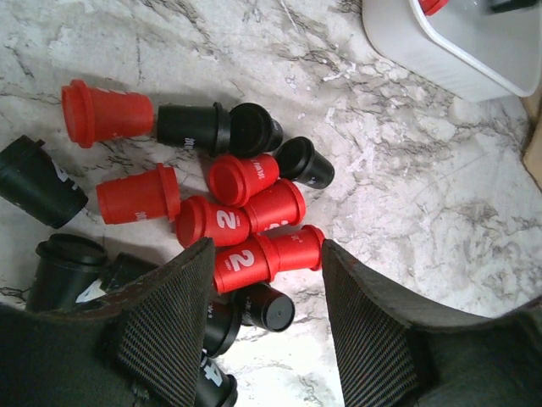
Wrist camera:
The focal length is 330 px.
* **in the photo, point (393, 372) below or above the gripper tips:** Below.
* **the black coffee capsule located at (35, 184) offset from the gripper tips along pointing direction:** 2.8 centimetres.
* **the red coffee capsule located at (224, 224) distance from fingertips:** 6.6 centimetres.
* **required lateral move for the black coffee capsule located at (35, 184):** Left.
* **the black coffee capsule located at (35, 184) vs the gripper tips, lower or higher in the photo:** Higher.
